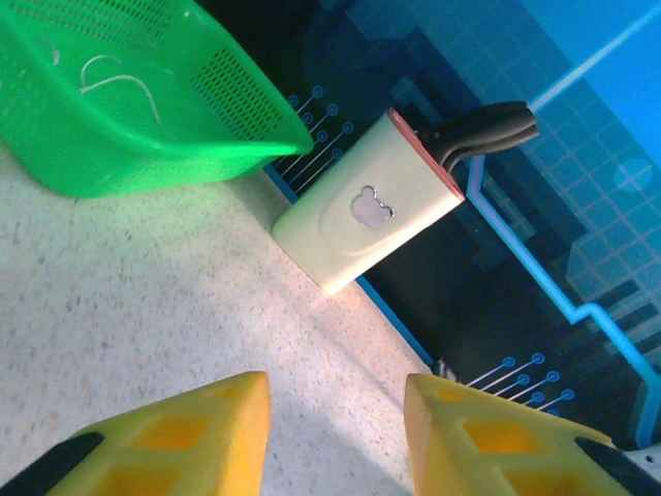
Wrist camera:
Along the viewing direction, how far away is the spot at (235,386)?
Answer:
I'd estimate 8.1cm.
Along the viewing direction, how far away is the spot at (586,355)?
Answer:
I'd estimate 59.7cm.
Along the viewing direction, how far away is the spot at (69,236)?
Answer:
I'd estimate 27.9cm.
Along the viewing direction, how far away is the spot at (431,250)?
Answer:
I'd estimate 62.7cm.
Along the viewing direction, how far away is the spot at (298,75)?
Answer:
I'd estimate 62.6cm.
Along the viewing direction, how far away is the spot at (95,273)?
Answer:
I'd estimate 27.7cm.
